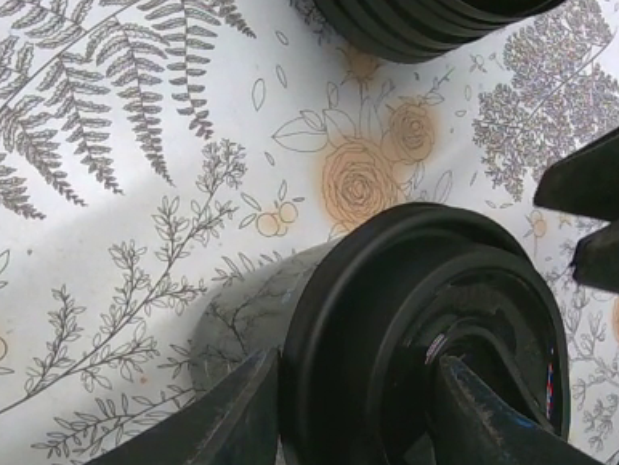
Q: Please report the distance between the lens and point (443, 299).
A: ~142 mm
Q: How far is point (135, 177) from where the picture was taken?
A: ~218 mm
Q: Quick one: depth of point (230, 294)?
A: ~233 mm
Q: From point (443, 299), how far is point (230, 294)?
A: ~109 mm
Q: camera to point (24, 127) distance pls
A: ~202 mm
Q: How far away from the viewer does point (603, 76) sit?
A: ~379 mm
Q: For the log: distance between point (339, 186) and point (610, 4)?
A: ~248 mm
